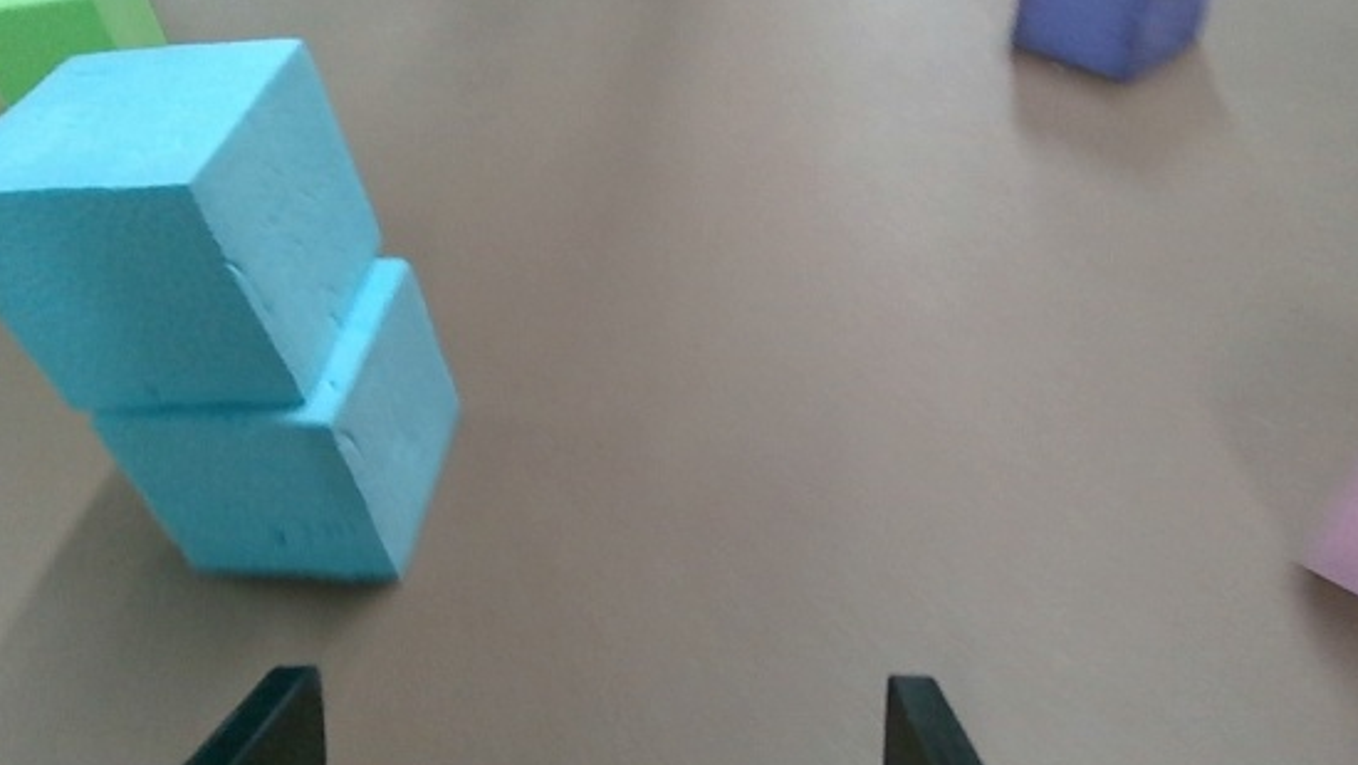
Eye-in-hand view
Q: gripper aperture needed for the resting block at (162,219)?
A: About 0.083 m
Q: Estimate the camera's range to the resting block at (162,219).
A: About 0.179 m
